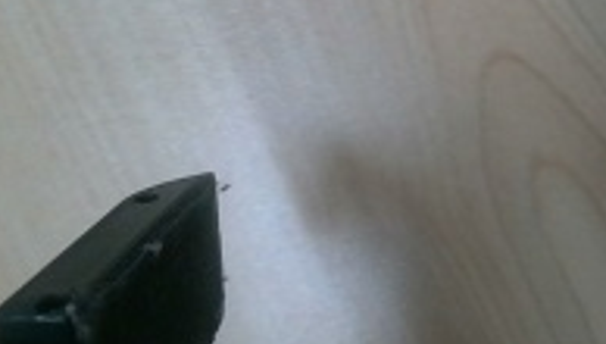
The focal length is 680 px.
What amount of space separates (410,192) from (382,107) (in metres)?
0.017

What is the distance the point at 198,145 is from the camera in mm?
140

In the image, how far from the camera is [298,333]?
0.139 metres

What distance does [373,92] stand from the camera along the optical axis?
0.428 feet

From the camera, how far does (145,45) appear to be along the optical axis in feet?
0.460

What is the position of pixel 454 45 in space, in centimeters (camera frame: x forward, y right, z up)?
(12.6, 2.9, 2.4)

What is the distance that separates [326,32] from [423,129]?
0.086 ft

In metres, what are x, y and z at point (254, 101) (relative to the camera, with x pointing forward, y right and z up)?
(0.136, -0.009, 0.014)

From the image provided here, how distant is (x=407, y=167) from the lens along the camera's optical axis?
130 millimetres

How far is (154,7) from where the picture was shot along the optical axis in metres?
0.139

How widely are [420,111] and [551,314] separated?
4.7cm

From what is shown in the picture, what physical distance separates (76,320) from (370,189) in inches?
2.95

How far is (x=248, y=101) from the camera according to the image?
0.448ft

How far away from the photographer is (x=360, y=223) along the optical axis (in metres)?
0.133

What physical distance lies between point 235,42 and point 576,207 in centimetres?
7.3

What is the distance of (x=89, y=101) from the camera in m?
0.144

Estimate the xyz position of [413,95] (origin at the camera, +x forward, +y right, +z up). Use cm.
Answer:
(12.9, 2.2, 1.5)

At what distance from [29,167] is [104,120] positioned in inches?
0.74
